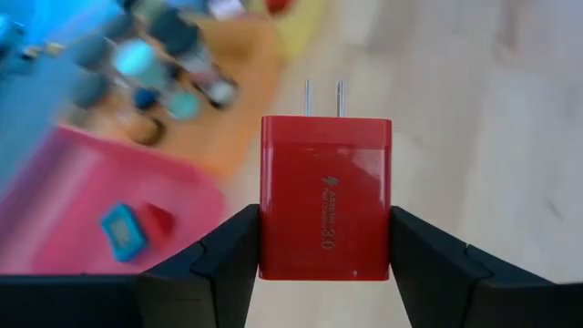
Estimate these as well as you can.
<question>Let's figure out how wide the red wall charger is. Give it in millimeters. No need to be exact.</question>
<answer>43 millimetres</answer>
